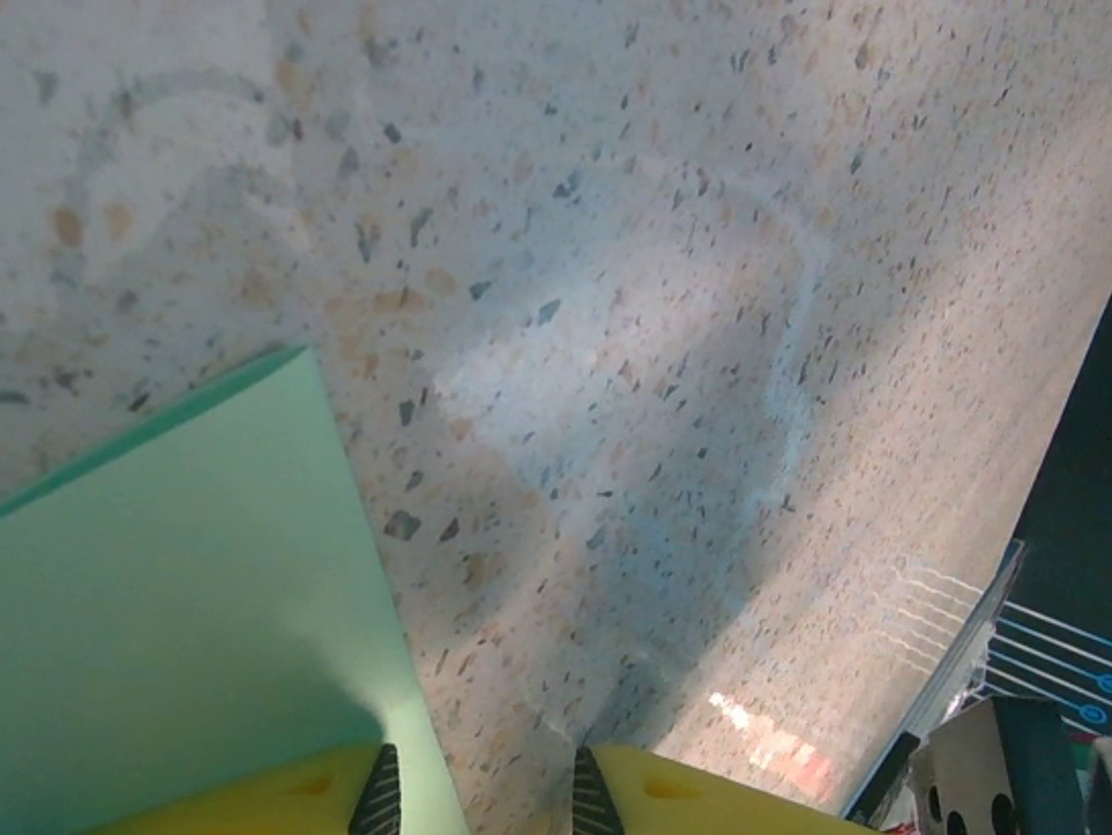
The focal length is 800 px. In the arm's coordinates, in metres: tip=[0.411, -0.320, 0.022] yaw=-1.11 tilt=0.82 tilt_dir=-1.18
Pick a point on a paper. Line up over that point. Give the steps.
Paper: pixel (129, 673)
Where the gripper would land: (420, 728)
Error right in the image ~ -0.032 m
Error up in the image ~ 0.030 m
Image right, in the arm's axes = (cos(yaw), sin(yaw)) = (cos(-1.11), sin(-1.11)) = (0.445, -0.896)
Image up, in the arm's axes = (-sin(yaw), cos(yaw)) = (0.896, 0.445)
Move = error right * image right + error up * image up = -0.032 * (0.445, -0.896) + 0.030 * (0.896, 0.445) = (0.013, 0.042) m
New position = tip + move = (0.411, -0.320) + (0.013, 0.042) = (0.424, -0.278) m
Length of the move = sqrt(0.013**2 + 0.042**2) = 0.044 m
Lined up before moving (within 0.02 m)? 0.044 >= 0.02, so no
